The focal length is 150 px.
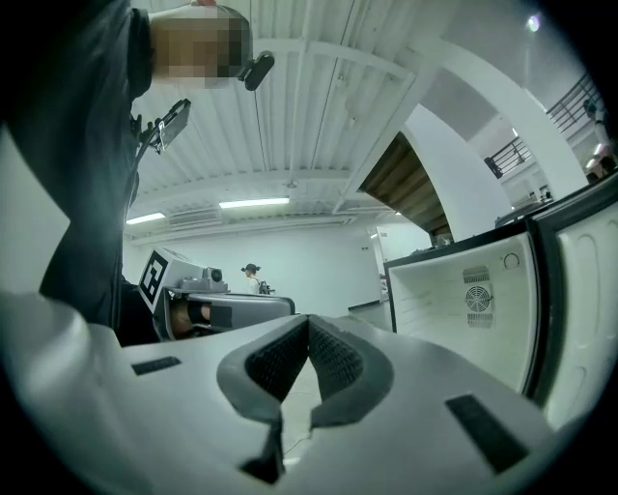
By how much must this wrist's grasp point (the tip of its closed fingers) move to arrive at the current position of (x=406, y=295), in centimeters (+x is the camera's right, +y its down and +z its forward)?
(33.7, 11.3, 32.5)

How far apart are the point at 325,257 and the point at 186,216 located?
133.99 inches

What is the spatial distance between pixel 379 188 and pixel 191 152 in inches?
124.84

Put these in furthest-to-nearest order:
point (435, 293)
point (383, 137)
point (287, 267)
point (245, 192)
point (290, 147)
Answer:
point (287, 267)
point (245, 192)
point (290, 147)
point (383, 137)
point (435, 293)

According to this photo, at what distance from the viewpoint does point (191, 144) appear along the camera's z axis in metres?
1.37

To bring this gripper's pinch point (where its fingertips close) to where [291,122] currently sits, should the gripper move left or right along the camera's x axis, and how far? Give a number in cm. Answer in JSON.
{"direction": "left", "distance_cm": 20.6}

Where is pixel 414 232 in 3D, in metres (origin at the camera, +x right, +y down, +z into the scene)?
(3.431, -0.452, 4.145)

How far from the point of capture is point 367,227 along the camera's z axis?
4.10 meters

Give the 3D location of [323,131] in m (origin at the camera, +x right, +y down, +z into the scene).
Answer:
(0.194, -1.484, 1.612)

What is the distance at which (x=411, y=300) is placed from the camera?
16.95 inches

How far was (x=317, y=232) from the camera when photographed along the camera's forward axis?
3834 millimetres

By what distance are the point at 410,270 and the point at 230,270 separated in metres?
3.65

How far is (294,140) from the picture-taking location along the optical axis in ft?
4.79

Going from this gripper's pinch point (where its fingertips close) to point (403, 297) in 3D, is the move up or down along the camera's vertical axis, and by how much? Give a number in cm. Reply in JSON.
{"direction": "down", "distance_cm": 11.8}

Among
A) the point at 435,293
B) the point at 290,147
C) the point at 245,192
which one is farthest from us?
the point at 245,192

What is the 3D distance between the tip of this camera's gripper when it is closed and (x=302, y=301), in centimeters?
346.7

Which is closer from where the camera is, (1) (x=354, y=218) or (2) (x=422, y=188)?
(2) (x=422, y=188)

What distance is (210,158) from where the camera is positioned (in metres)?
1.66

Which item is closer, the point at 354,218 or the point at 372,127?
the point at 372,127

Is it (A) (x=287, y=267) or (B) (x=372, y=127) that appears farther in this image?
(A) (x=287, y=267)

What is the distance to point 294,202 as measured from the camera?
3160 millimetres

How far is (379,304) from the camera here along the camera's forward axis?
350.9cm

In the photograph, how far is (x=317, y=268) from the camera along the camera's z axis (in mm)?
3591

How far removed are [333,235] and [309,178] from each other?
1.95 meters

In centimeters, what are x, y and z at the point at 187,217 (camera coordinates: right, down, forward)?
(-267.1, -64.8, 265.6)

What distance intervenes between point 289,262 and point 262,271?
683 mm

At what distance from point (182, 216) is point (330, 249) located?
11.782 feet
